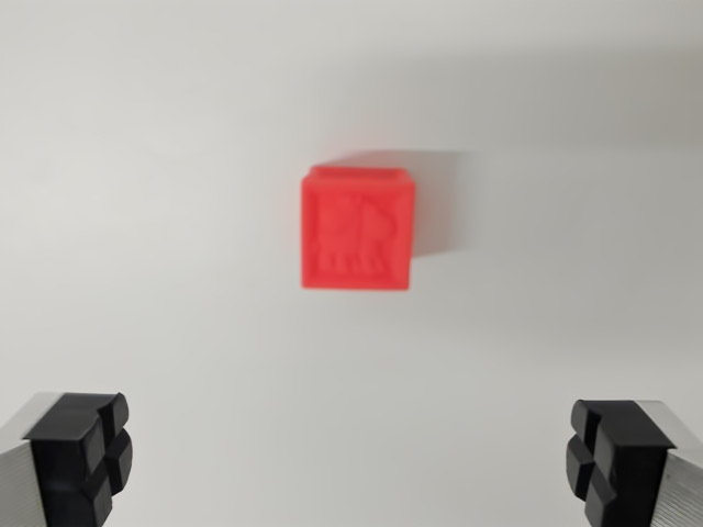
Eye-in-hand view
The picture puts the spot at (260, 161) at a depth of 30.8 centimetres.
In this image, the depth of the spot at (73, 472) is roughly 8.9 centimetres.
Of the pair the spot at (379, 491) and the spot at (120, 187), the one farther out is the spot at (379, 491).
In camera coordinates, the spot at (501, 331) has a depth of 33.5 centimetres.
